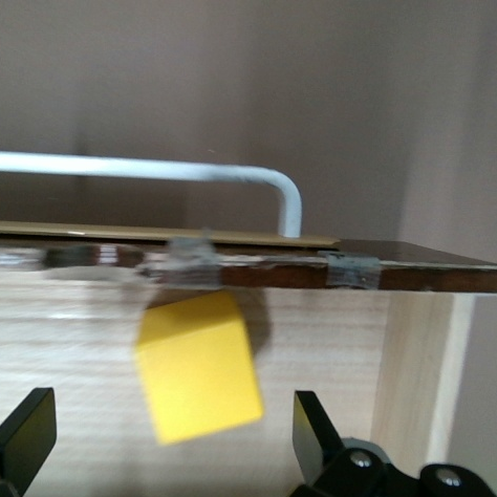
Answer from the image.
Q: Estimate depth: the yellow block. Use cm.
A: Approx. 18.9 centimeters.
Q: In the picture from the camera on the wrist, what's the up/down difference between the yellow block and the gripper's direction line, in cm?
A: 0.5 centimeters up.
